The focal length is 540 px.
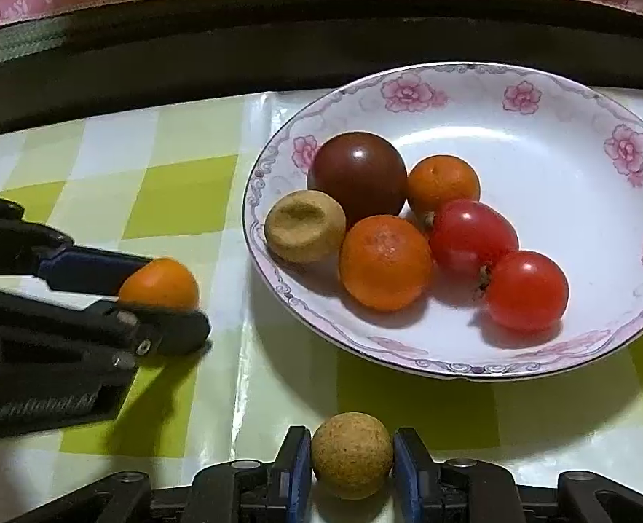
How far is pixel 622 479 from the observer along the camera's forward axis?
146mm

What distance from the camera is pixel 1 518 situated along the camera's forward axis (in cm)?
16.7

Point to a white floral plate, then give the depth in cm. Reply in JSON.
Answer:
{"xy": [608, 146], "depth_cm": 22.2}

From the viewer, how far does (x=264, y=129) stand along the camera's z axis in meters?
0.296

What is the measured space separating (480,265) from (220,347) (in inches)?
4.13

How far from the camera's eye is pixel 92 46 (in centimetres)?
31.5

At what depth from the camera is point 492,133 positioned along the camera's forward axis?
25.8 centimetres

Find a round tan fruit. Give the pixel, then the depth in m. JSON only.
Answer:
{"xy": [350, 454], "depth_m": 0.131}

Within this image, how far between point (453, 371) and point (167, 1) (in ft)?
0.922

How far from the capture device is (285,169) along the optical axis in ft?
0.779

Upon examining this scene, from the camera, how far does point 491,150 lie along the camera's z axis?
252mm

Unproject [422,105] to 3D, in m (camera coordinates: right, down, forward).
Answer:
(0.051, -0.081, 0.267)

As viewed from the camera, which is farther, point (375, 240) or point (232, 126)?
point (232, 126)

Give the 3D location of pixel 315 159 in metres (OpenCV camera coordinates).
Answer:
(-0.003, -0.041, 0.215)

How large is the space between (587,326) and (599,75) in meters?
0.188

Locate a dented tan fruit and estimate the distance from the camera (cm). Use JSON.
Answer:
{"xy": [304, 225], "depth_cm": 18.9}

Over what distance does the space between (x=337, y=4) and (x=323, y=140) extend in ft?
0.318

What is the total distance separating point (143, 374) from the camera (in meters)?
0.206

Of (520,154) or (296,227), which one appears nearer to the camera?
(296,227)

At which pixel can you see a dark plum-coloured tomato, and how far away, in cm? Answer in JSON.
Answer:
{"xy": [357, 175], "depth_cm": 20.4}
